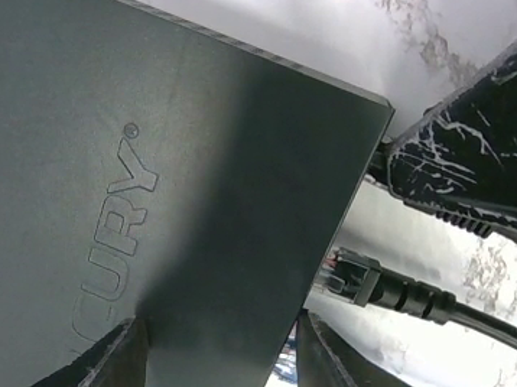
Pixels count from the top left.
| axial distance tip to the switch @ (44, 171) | 25 mm |
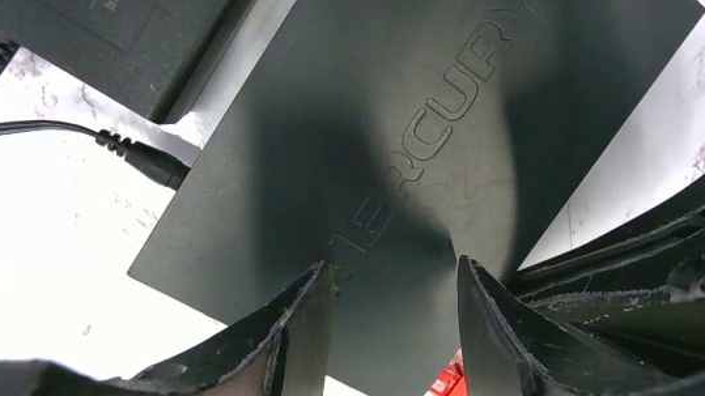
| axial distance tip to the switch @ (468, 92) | 38 mm |
